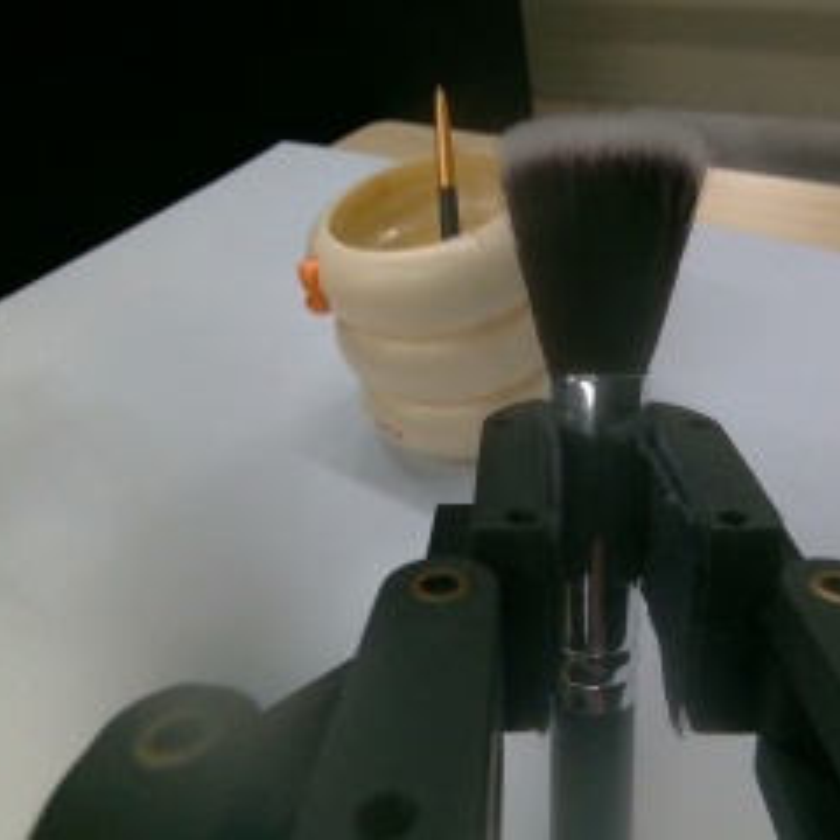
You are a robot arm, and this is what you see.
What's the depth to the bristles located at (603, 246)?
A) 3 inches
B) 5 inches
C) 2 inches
A)

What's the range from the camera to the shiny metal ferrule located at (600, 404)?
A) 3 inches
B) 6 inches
A)

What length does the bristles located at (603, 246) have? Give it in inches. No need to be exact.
1 inch

